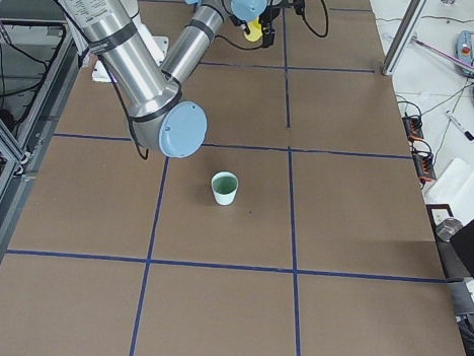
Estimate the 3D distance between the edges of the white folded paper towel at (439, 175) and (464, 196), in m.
0.10
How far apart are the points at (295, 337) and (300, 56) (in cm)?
104.8
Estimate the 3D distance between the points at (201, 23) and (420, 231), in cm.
84.2
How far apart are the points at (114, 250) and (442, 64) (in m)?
1.55
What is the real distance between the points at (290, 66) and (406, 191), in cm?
63.6
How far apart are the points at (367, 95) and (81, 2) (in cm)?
109.5
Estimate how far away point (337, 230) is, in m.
1.08
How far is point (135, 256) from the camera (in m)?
1.03
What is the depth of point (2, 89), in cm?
230.6
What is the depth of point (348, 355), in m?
0.89
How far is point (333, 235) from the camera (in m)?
1.07
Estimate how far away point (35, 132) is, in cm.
232.9
